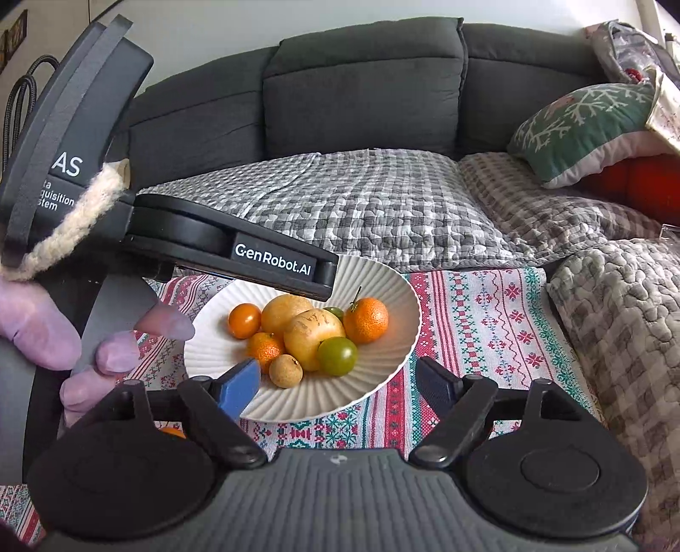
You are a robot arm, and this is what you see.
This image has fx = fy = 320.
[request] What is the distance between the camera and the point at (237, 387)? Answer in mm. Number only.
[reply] 105
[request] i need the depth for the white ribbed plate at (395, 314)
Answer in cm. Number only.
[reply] 27.2
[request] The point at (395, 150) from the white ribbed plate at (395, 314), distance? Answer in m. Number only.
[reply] 0.592
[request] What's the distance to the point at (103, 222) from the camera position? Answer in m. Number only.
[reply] 0.081
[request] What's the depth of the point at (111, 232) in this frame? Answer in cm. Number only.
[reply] 8.5
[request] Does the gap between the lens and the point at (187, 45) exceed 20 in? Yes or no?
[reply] Yes.
